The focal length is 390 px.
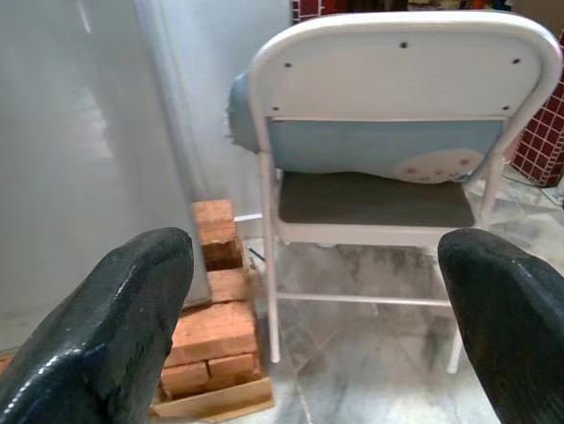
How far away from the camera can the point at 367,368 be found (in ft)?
2.950

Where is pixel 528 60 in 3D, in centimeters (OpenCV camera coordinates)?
(31.2, -19.1, 48.6)

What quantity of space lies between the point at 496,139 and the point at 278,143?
37.2 cm

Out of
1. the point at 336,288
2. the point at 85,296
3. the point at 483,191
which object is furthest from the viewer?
the point at 336,288

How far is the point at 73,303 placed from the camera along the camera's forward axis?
6.4 cm

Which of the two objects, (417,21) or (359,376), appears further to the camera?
(359,376)

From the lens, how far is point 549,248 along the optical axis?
120.0 cm

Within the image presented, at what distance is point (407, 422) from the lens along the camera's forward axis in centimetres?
80.3

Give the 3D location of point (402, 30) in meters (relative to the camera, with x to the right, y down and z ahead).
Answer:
(0.144, -0.216, 0.461)

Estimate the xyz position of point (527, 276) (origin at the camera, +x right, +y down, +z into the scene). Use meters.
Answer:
(0.044, 0.012, 0.068)

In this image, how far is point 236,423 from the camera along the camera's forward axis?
2.709ft

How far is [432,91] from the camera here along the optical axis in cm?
54.0

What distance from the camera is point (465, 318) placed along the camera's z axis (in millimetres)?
87

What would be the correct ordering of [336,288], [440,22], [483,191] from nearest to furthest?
[440,22] → [483,191] → [336,288]

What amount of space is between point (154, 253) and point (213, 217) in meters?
0.979

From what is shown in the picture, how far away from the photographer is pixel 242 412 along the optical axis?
2.754 ft

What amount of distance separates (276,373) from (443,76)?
719mm

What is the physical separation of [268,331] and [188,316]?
23.4 cm

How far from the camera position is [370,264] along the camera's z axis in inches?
45.38

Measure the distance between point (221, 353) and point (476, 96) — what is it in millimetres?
657

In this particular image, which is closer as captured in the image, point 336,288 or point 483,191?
point 483,191

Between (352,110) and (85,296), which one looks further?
(352,110)
